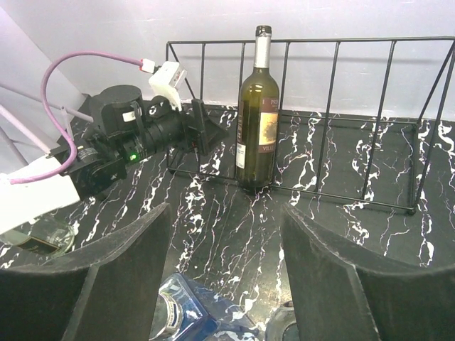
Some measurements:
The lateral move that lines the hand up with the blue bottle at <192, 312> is 0.028 meters to the left.
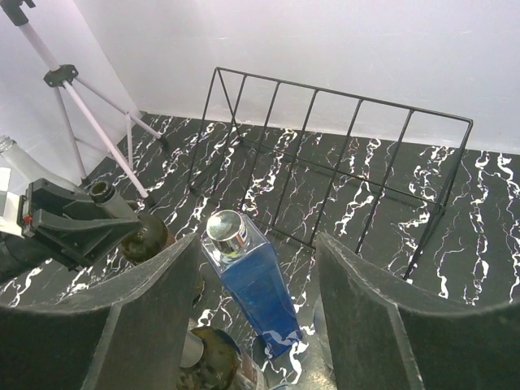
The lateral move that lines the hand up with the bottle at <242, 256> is 0.015 meters to the left.
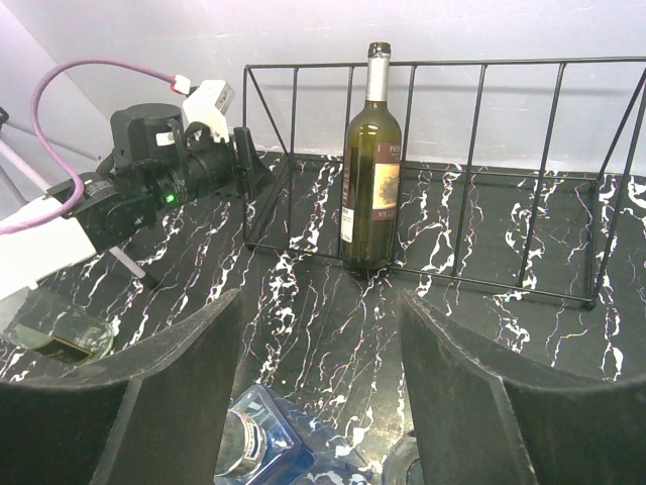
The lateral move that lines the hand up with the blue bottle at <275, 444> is 0.027 meters to the left.
